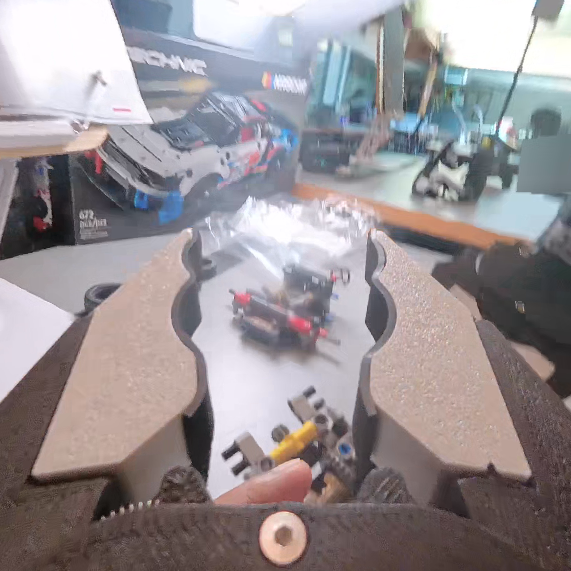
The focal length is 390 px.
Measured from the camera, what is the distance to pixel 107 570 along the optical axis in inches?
1.92

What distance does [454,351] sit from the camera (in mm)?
84

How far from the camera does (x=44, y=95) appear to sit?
11.37 inches

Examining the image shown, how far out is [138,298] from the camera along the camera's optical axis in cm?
9.8

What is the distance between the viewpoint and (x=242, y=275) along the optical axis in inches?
19.39

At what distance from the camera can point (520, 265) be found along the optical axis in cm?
23.4

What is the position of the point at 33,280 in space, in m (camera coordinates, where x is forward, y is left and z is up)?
(0.410, 0.263, 0.008)

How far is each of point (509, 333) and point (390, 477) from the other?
0.20m

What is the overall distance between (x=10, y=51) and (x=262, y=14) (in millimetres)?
481

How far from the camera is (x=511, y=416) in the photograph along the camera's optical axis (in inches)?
2.81

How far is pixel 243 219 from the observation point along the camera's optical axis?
1.836 feet

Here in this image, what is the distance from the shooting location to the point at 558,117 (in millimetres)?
3481

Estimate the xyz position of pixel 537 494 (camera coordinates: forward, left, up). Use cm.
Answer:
(6.0, -3.8, -3.1)

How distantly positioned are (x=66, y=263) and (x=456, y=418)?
48.1 cm

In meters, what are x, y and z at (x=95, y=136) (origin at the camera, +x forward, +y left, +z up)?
(0.359, 0.177, 0.140)
